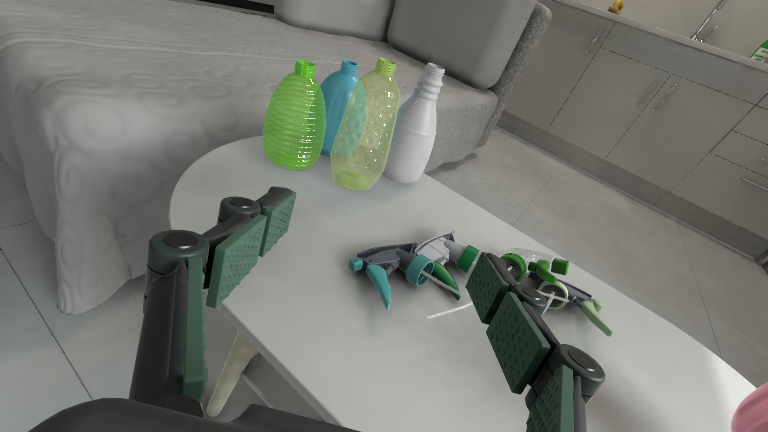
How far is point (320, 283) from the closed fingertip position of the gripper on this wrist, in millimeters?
163

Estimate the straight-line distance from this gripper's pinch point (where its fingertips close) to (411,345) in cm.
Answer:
15.7

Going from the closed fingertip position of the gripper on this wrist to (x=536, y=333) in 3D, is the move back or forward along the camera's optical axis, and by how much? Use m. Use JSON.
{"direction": "back", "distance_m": 0.051}

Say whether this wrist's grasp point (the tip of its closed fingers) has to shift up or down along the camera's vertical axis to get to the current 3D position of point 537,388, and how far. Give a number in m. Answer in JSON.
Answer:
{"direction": "down", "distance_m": 0.043}

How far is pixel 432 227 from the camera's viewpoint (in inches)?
17.73

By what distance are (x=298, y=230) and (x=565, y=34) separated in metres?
2.503

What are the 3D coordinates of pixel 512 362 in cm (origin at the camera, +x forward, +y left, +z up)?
(12.4, -4.9, -5.6)

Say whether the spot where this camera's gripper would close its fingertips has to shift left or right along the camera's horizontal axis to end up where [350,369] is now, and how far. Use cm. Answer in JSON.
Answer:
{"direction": "left", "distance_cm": 2.7}

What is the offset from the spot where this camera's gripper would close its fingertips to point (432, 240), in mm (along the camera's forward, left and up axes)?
(226, -59, -12)

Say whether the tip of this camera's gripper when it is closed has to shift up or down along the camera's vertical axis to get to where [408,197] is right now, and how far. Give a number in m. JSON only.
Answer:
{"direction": "up", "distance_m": 0.047}

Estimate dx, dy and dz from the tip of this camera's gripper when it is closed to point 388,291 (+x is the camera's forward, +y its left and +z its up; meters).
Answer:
(0.132, -0.004, -0.052)

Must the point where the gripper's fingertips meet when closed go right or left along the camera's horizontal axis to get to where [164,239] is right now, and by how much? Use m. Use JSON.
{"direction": "left", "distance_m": 0.065}

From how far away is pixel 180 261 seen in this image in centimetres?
9.2

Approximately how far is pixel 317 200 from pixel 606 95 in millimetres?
2414

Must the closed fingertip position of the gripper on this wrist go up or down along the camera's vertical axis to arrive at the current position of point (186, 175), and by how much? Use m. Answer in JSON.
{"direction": "up", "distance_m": 0.066}

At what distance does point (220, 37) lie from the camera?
3.045 feet

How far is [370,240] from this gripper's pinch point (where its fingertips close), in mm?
219

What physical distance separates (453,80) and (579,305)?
4.615 feet

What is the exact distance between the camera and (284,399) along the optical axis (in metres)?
0.449

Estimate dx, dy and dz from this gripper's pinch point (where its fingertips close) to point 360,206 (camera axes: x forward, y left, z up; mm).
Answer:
(267, 32, 31)
